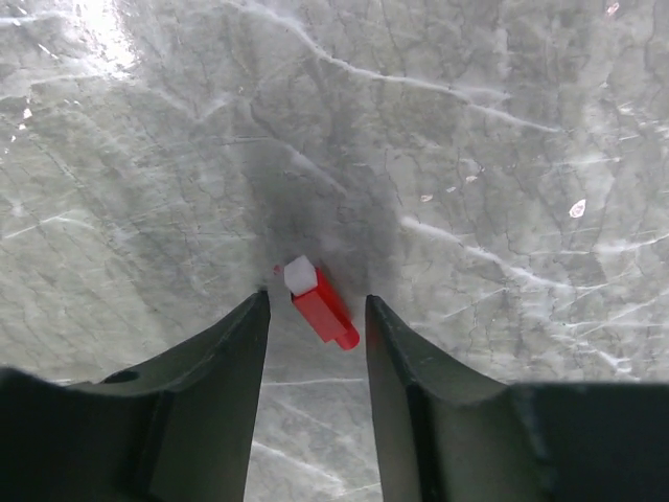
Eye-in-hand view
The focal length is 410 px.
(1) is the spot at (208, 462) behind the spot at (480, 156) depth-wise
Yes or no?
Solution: no
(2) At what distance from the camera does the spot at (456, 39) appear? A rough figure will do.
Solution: 0.11 meters
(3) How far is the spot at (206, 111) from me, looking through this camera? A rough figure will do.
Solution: 0.12 meters
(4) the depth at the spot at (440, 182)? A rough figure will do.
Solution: 0.14 meters
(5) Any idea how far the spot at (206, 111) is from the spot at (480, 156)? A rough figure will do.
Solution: 0.09 meters
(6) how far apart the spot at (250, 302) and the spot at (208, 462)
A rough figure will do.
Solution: 0.06 meters
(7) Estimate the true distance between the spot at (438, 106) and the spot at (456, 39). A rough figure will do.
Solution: 0.02 meters
